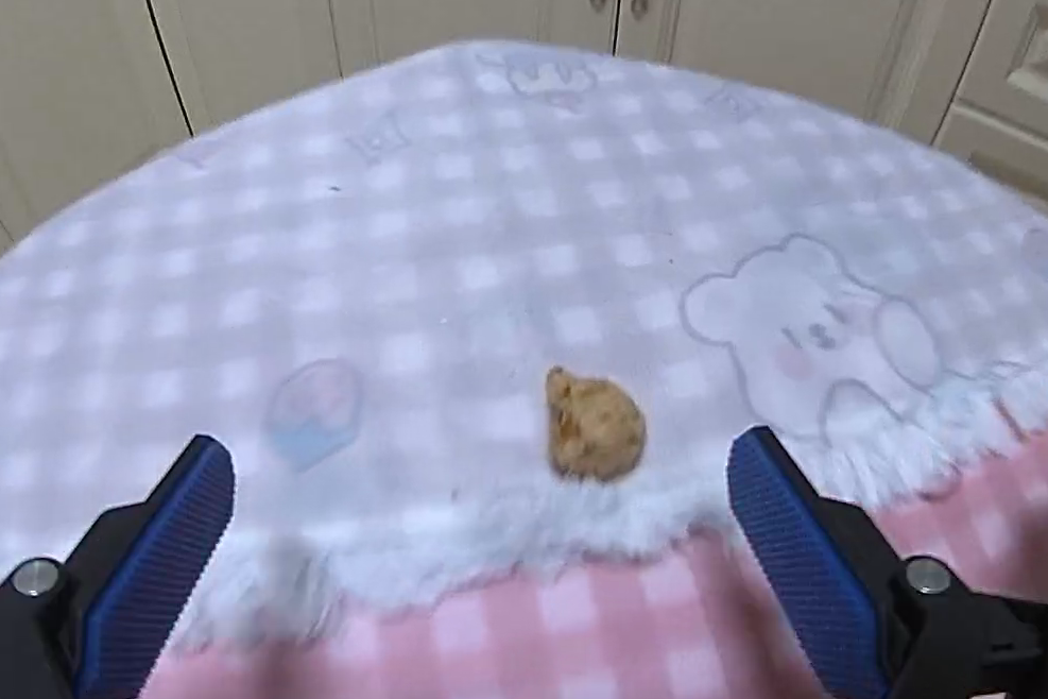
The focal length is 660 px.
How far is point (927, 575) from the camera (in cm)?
6.5
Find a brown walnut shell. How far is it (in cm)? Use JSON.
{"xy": [596, 425], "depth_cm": 14.7}
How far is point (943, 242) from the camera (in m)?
0.198
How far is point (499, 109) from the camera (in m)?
0.249
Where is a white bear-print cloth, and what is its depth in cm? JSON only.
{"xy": [473, 229], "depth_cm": 20.7}
